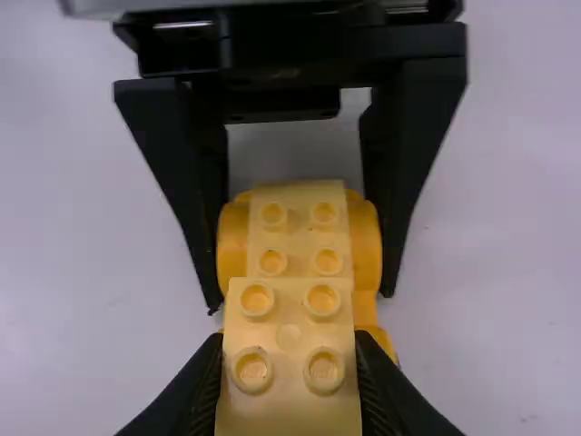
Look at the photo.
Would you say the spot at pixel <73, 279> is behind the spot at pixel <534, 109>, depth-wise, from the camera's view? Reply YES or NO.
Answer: NO
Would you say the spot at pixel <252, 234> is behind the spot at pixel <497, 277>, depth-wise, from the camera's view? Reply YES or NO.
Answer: NO
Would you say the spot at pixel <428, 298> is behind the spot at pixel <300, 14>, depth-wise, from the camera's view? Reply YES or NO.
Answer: YES
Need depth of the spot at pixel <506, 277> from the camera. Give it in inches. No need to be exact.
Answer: Roughly 6in from the viewpoint.
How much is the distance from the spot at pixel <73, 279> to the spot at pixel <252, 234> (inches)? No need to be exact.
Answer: roughly 4in
